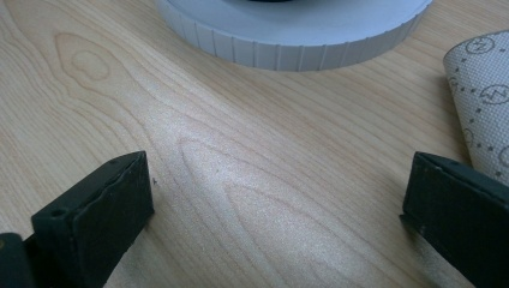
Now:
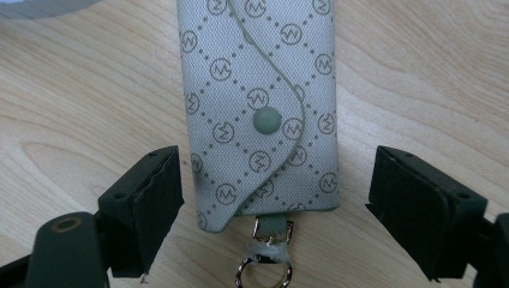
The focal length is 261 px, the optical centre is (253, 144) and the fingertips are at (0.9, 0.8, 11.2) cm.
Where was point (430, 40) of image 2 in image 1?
out of view
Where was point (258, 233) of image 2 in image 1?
out of view
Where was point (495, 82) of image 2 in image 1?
out of view
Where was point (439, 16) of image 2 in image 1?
out of view
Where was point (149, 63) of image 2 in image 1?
[396, 123]
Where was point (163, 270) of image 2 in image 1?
out of view
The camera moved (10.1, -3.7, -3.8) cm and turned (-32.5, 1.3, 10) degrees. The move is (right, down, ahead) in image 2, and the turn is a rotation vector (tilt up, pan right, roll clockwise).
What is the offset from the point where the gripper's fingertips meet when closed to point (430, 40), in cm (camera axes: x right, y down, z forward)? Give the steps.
Match in image 1: out of view, so can't triangulate
Estimated depth: about 12.2 cm
Right of the camera = (x - centre x) * depth / focal length = (430 - 253) * 12.2 / 261 = 8.3 cm
Down from the camera = (y - centre y) * depth / focal length = (40 - 144) * 12.2 / 261 = -4.9 cm
Offset = (right, down, depth) - fingertips = (8.3, -4.9, 12.2) - (0.9, 0.8, 11.2) = (7.4, -5.7, 1.0) cm
If I closed now, would that point be between the fingertips? no
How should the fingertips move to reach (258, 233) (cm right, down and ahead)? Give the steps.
Match in image 1: out of view, so can't triangulate
Estimated depth: about 12.3 cm
Right of the camera = (x - centre x) * depth / focal length = (258 - 253) * 12.3 / 261 = 0.2 cm
Down from the camera = (y - centre y) * depth / focal length = (233 - 144) * 12.3 / 261 = 4.2 cm
Offset = (right, down, depth) - fingertips = (0.2, 4.2, 12.3) - (0.9, 0.8, 11.2) = (-0.7, 3.4, 1.1) cm
If I closed now, would that point be between the fingertips? no
